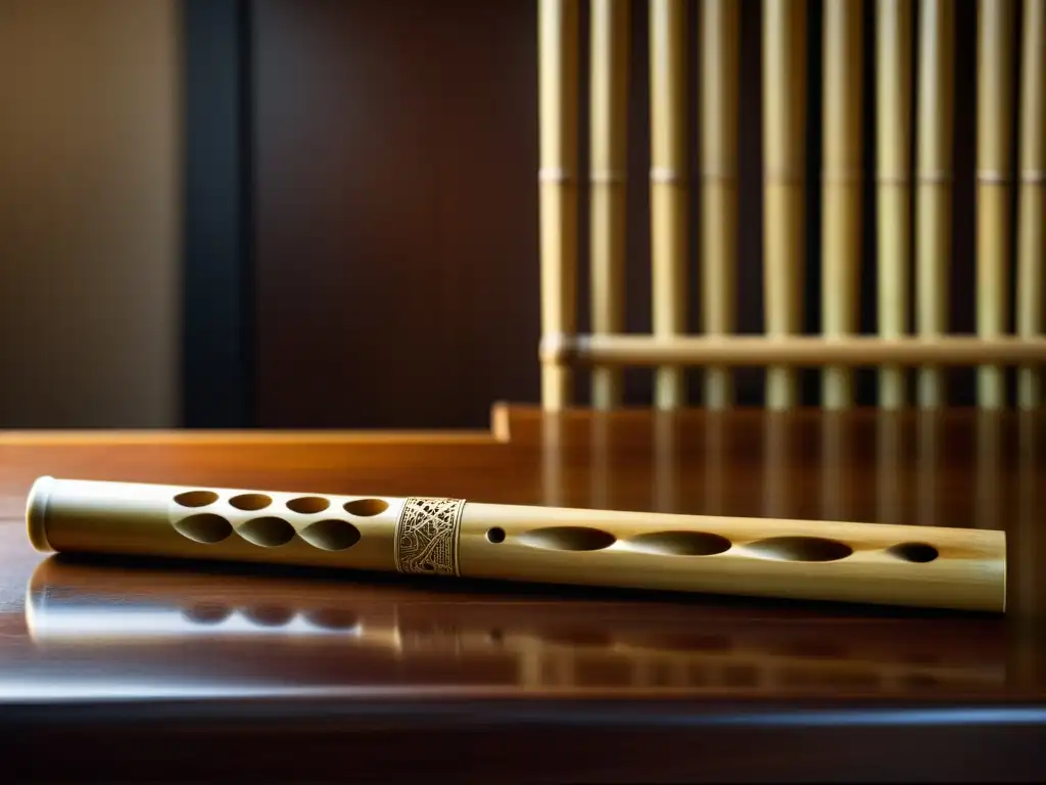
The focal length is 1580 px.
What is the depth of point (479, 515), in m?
0.641
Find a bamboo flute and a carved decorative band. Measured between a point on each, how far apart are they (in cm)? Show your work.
Bamboo flute: at (524, 543), depth ≈ 63.3 cm
Carved decorative band: at (429, 536), depth ≈ 63.7 cm
Difference across the image ≈ 3.8 cm
Depth difference = 63.7 - 63.3 = 0.4 cm
Straight-line distance = √(difference across the image² + depth difference²) = √(3.8² + 0.4²) = 3.8 cm
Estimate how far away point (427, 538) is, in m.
0.636
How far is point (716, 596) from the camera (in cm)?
62.6
